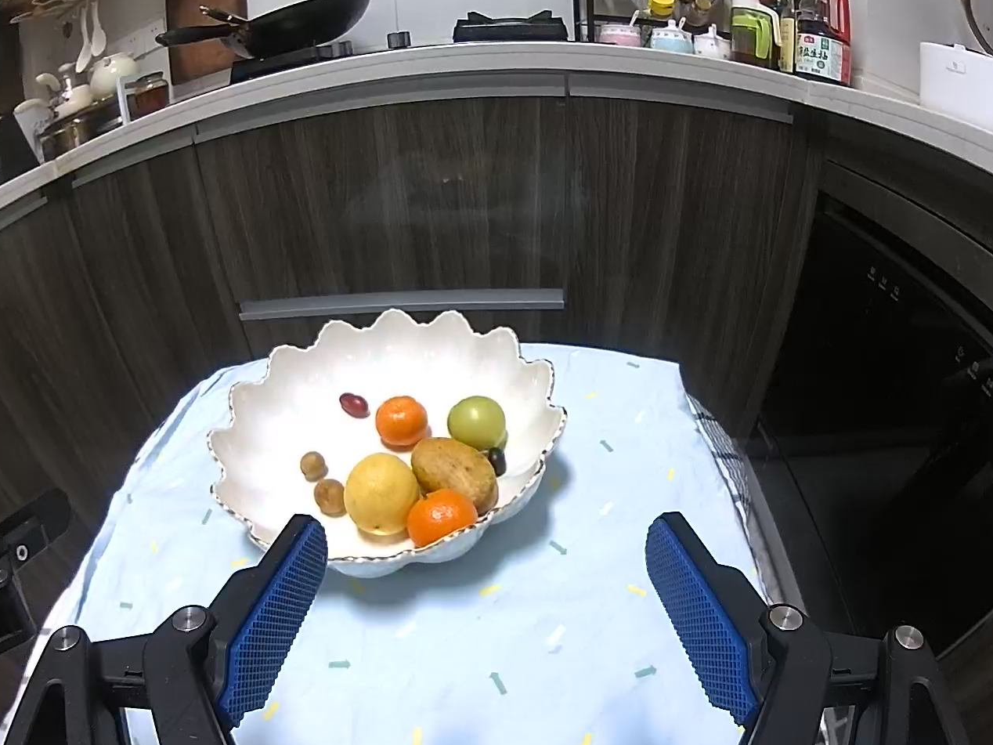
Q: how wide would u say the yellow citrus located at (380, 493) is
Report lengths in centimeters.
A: 4.9 centimeters
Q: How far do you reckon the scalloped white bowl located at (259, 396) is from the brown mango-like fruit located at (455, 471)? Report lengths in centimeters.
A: 20.0 centimeters
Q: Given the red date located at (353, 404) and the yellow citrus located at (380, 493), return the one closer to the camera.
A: the yellow citrus
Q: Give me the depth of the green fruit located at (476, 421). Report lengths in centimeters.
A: 37.9 centimeters
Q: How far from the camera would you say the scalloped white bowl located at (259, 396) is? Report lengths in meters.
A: 0.407 meters
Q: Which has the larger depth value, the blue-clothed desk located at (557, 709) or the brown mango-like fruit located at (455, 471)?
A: the brown mango-like fruit
